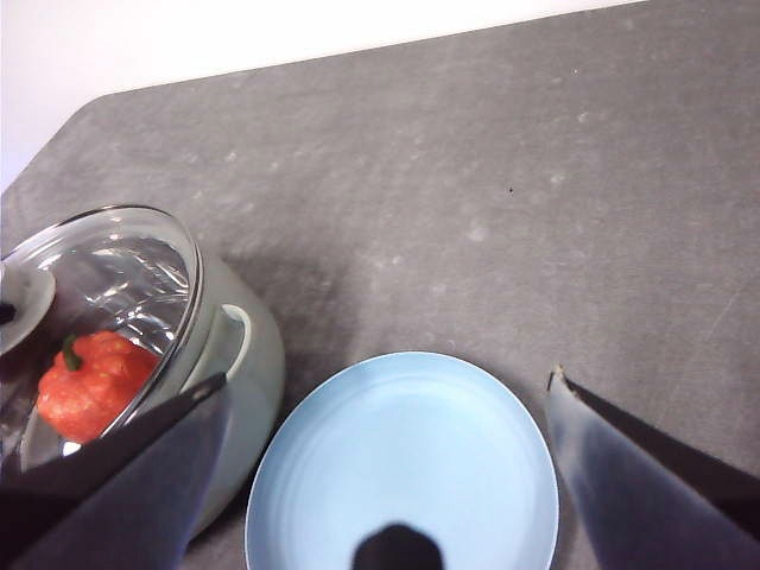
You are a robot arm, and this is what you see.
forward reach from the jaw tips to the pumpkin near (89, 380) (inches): 7.7
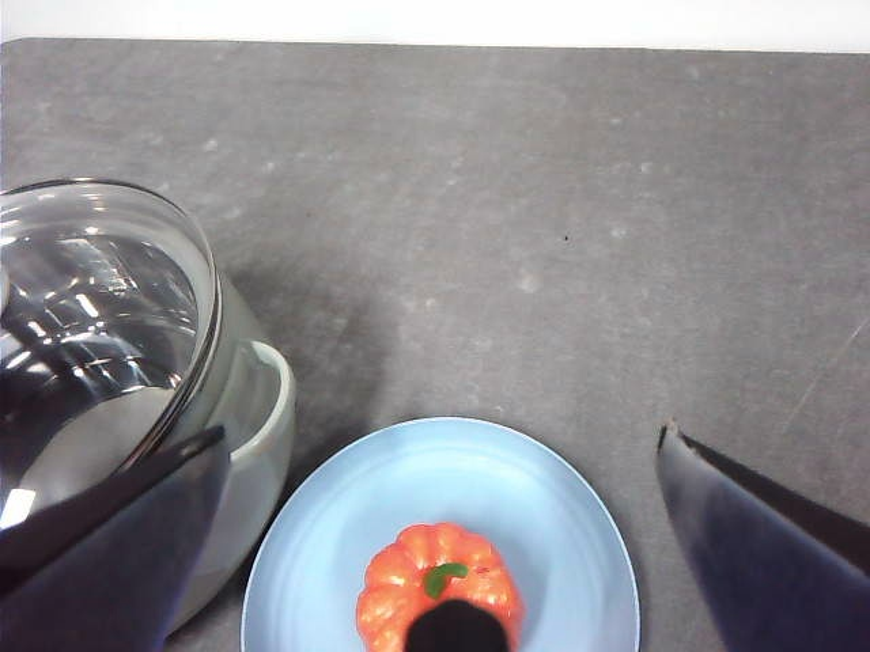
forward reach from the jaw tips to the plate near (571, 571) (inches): 5.6
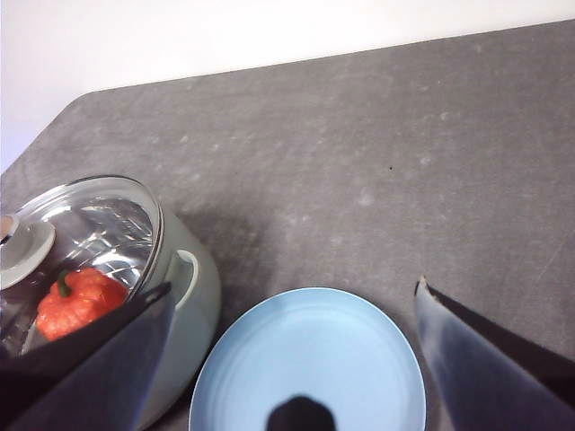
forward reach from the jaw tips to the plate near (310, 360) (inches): 7.2
